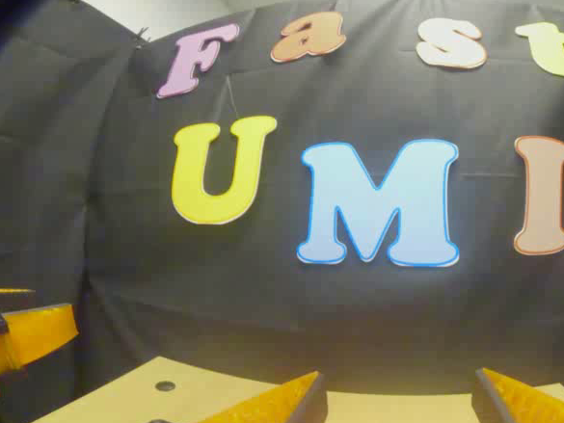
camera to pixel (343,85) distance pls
about 77.0 cm

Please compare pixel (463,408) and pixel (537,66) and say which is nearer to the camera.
pixel (463,408)

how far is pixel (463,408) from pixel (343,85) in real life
about 95.2 cm

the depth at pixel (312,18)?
about 90.7 cm

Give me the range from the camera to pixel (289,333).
about 67.9 cm

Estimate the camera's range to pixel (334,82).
about 78.3 cm

